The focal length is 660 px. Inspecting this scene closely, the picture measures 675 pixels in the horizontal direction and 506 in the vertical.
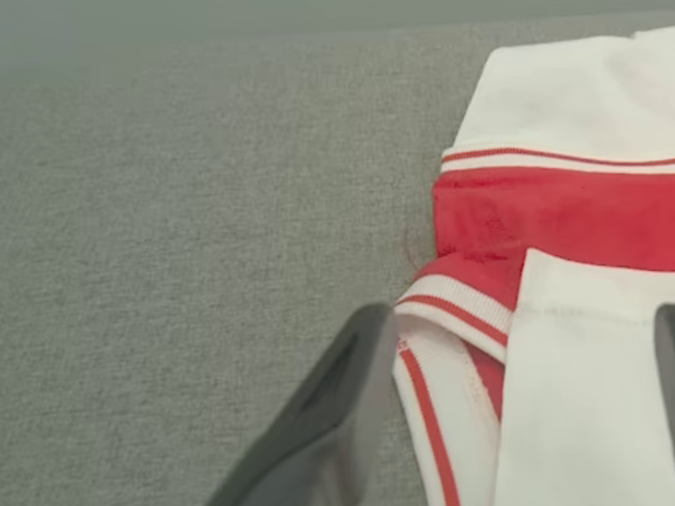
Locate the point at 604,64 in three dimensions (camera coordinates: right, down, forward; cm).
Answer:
(10.1, -7.3, 23.7)

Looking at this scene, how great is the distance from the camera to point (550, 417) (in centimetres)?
16.3

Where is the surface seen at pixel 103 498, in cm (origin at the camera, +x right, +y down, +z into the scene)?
(-6.0, 6.5, 18.7)

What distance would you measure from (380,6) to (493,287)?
0.493m

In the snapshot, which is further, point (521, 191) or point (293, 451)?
point (521, 191)

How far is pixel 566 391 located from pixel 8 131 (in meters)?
0.274

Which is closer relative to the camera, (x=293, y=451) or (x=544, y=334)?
(x=293, y=451)

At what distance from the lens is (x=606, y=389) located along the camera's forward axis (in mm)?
162

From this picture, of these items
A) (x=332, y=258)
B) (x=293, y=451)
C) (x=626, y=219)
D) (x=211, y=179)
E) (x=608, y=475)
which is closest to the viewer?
(x=293, y=451)

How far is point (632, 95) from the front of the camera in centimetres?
23.2

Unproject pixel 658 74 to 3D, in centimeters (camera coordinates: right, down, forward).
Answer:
(12.2, -7.0, 23.4)

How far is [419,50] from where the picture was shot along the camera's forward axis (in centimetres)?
32.7

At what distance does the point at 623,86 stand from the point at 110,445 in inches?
8.23

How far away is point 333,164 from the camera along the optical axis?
263 mm

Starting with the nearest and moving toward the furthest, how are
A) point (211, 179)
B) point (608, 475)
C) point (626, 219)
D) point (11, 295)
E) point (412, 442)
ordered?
point (608, 475) → point (412, 442) → point (626, 219) → point (11, 295) → point (211, 179)

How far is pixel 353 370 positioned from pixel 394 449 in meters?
0.093

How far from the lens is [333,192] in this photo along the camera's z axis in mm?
252

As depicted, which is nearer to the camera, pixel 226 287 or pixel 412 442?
pixel 412 442

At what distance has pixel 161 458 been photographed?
191 millimetres

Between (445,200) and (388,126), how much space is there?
7.2 cm

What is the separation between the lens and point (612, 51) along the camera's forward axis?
23.8 centimetres

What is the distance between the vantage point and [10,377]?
22.4cm

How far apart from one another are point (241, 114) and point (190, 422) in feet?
0.493
